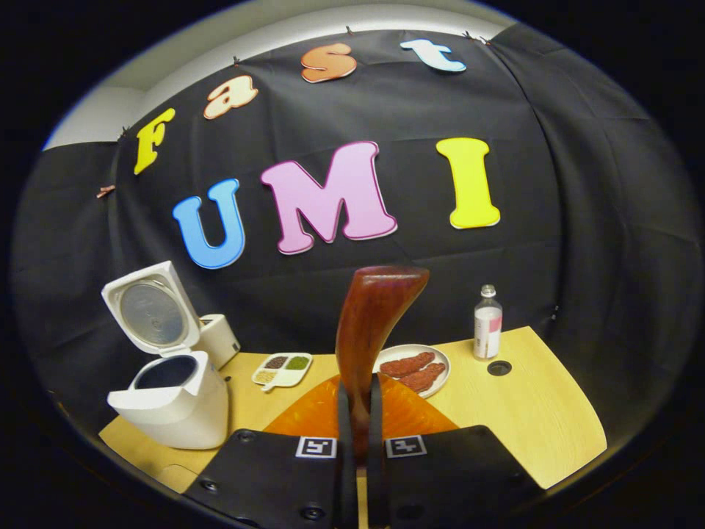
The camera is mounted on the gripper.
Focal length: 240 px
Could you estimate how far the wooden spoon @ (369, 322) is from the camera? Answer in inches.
Around 4in.

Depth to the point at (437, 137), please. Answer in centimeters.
Roughly 54cm.

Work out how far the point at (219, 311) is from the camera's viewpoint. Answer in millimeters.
Depth: 756mm.

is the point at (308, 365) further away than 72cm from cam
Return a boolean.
False

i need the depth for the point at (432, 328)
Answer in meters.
0.67m.

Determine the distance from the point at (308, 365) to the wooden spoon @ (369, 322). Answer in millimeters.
About 552mm apart.

